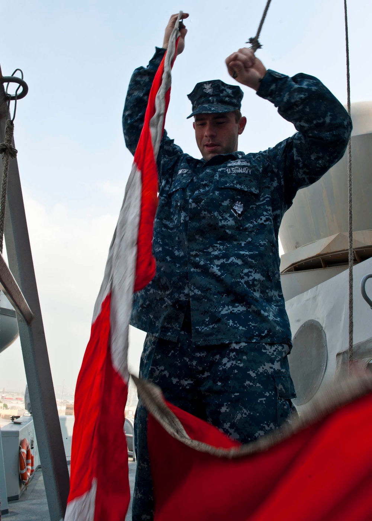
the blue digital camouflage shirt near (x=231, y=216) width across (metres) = 0.55
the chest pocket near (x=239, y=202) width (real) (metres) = 0.13
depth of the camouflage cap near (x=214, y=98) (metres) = 2.46
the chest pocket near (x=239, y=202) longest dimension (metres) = 0.18
